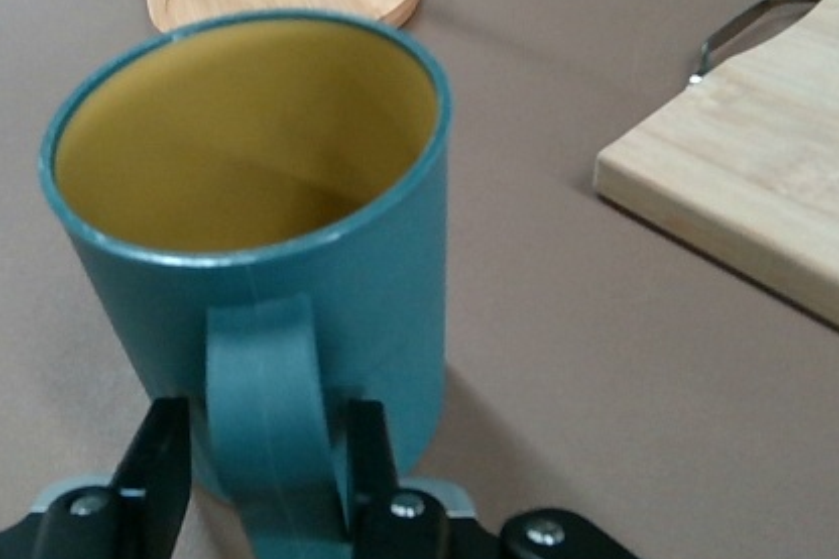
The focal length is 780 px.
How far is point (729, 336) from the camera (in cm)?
21.6
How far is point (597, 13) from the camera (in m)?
0.357
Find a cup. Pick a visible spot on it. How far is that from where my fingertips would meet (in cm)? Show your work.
Where the fingertips would meet: pixel (263, 474), depth ≈ 16.4 cm
Cup: pixel (241, 174), depth ≈ 20.4 cm
Forward = object depth - fingertip depth = 20.4 - 16.4 = 4.0 cm
Right of the fingertips ≈ -0.8 cm
Down from the fingertips ≈ -6.3 cm
Distance = √(forward² + right² + down²) = √(4.0² + (-0.8)² + (-6.3)²) = 7.5 cm
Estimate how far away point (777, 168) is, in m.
0.241
